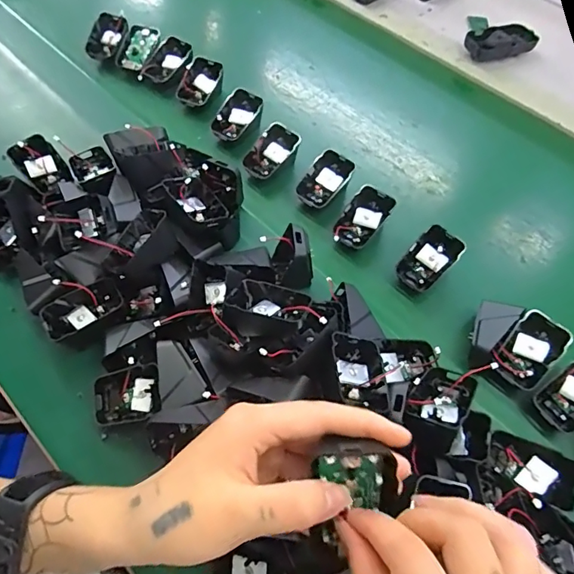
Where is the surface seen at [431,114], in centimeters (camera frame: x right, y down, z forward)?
(19.9, -23.8, 63.6)

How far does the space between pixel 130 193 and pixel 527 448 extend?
0.451m

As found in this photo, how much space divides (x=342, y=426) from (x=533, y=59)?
0.713 metres

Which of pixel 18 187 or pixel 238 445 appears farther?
pixel 18 187

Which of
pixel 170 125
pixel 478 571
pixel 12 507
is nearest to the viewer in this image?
pixel 478 571

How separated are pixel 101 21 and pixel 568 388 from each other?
736 mm

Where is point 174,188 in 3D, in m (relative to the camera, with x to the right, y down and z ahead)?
(-0.114, -0.099, 0.468)

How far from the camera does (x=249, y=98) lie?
0.575m

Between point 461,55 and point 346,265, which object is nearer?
point 346,265

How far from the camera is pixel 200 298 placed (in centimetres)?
42.9

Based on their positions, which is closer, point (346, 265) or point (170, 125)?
point (346, 265)

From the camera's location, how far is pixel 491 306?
1.441ft

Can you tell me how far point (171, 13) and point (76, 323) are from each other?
0.888 metres

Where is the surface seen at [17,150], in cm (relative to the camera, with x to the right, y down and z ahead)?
(-29.9, -15.2, 51.6)

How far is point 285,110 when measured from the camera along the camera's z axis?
63.2cm

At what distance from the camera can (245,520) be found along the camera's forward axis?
0.212 metres

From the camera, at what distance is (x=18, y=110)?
0.614 m

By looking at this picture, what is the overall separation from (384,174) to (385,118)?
0.330 ft

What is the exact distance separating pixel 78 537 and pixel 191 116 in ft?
1.731

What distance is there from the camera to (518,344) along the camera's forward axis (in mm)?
436

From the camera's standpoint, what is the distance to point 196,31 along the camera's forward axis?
39.76 inches

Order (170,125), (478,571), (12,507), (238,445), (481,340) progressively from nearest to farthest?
(478,571) < (238,445) < (12,507) < (481,340) < (170,125)

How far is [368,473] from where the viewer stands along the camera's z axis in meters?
0.232
